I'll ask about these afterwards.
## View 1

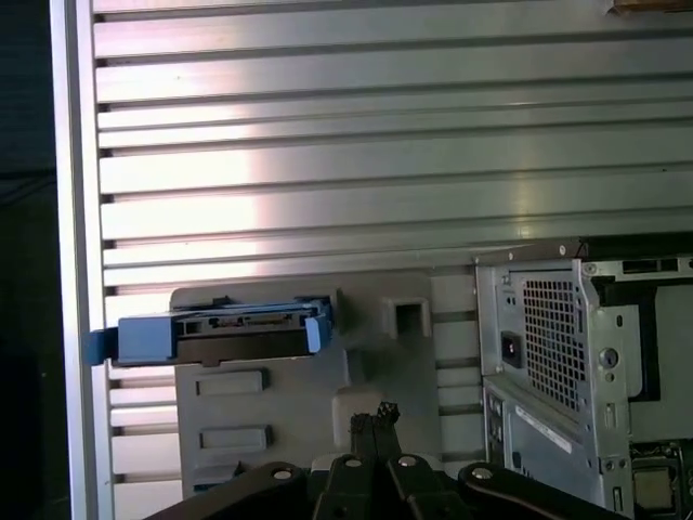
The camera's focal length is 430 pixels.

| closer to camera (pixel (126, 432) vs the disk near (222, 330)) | The disk near (222, 330) |
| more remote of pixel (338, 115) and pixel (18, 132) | Pixel (18, 132) |
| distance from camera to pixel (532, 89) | 15 inches |
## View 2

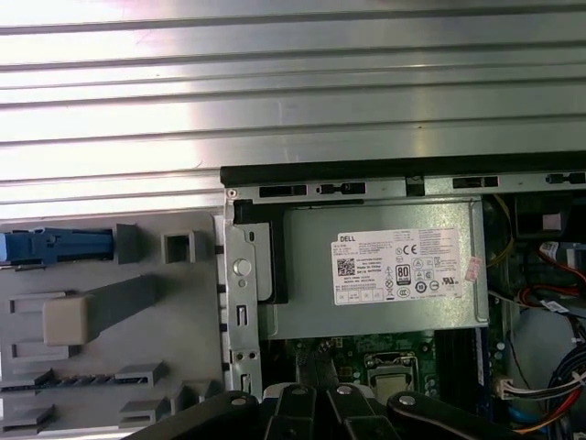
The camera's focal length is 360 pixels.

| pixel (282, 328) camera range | 8 inches |
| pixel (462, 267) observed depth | 9 inches |
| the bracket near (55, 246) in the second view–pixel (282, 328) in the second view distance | 7 inches |
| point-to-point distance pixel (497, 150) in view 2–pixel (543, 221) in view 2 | 7 inches |
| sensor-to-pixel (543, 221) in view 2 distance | 9 inches |
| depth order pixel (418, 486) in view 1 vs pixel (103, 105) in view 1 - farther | Pixel (103, 105) in view 1 |
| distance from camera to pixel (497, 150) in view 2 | 15 inches |
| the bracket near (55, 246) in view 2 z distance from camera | 10 inches |
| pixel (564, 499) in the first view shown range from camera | 4 inches |
